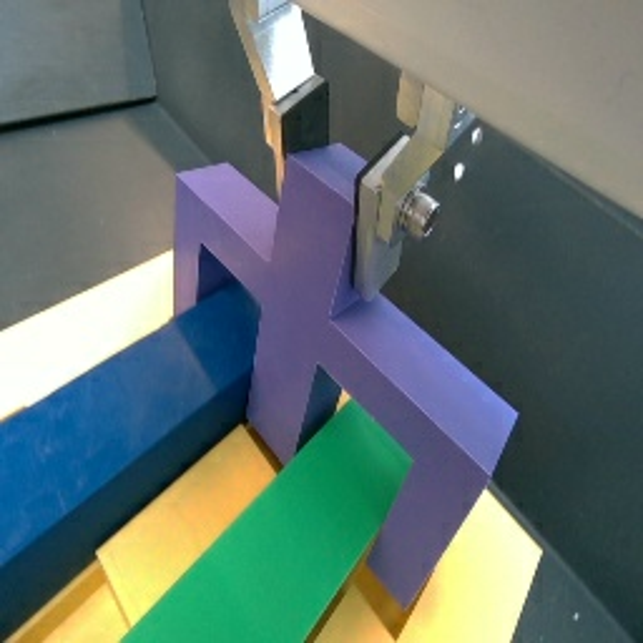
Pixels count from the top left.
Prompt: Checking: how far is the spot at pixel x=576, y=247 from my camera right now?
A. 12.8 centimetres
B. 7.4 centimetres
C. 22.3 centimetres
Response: C

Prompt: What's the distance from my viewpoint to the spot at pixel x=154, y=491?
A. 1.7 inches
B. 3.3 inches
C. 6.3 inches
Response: C

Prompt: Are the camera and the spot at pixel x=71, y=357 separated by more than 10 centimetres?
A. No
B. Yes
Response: B

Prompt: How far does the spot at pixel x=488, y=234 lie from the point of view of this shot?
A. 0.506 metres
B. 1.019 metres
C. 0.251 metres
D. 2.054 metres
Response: C

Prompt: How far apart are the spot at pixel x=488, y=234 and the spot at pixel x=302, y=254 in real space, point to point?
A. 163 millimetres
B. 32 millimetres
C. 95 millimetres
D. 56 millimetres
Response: A

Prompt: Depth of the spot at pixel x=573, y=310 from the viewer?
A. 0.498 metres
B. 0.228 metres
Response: B

